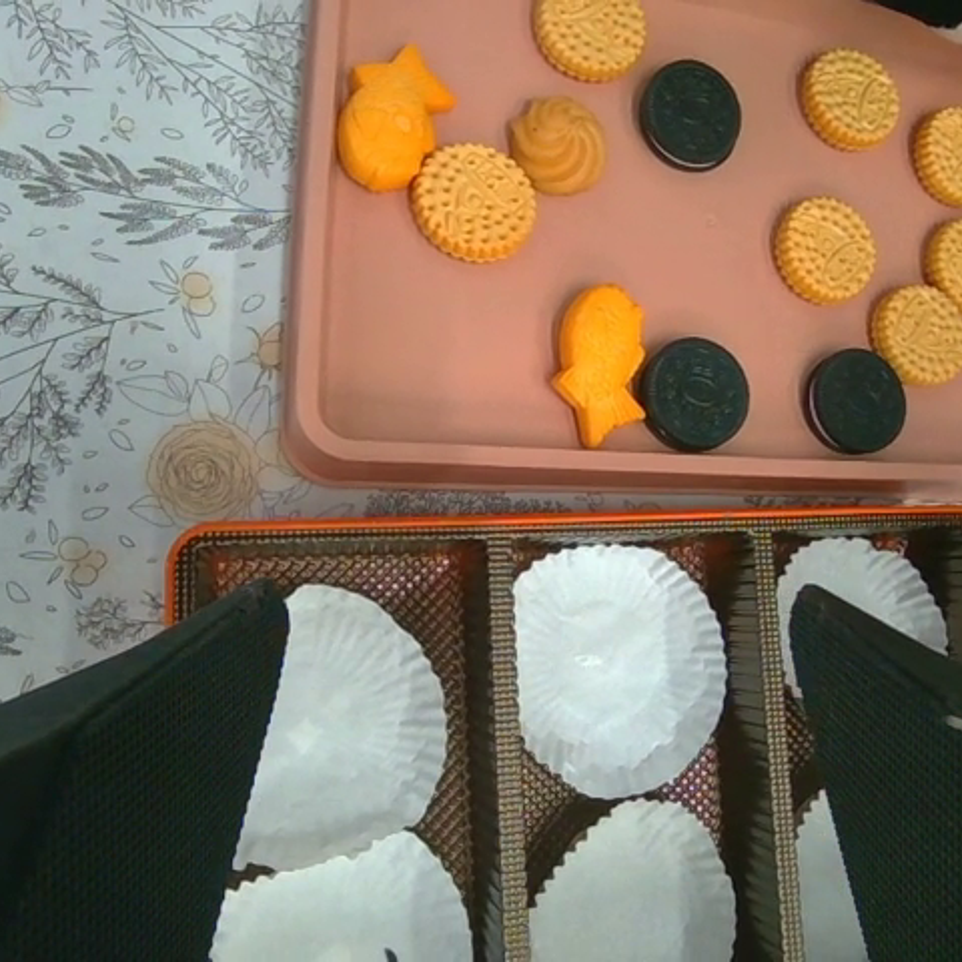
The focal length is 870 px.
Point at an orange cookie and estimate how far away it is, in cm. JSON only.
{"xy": [918, 329], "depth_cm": 38.9}
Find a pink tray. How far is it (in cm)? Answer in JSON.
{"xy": [427, 409], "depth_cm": 32.8}
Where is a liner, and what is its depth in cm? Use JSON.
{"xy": [433, 566], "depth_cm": 32.8}
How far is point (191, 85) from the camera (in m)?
0.335
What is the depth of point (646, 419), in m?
0.349
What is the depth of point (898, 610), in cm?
37.9
